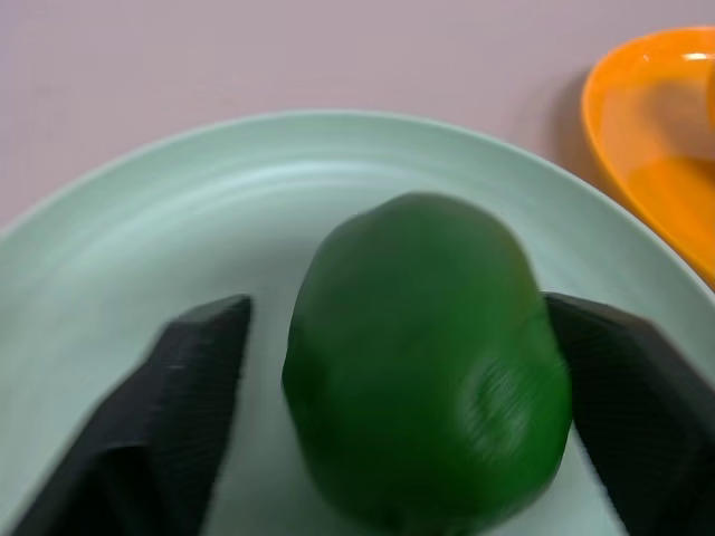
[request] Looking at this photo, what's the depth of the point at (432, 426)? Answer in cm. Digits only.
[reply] 6.6
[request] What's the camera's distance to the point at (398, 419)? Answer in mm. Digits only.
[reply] 67
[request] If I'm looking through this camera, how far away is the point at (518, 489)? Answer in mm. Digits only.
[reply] 66
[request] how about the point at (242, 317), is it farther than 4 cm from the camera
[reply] Yes
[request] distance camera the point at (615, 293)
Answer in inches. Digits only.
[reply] 4.9
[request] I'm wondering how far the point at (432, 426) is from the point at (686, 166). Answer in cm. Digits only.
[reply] 18.1
